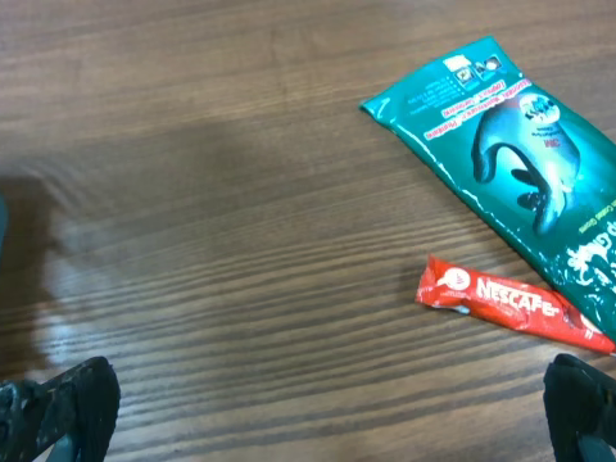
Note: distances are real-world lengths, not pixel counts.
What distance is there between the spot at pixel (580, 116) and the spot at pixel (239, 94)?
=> 0.275 metres
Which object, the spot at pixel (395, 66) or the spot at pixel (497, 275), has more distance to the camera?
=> The spot at pixel (395, 66)
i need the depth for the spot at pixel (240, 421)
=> 0.221 metres
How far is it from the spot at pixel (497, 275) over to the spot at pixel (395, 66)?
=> 0.200 metres
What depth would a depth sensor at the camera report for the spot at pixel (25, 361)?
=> 0.241 metres
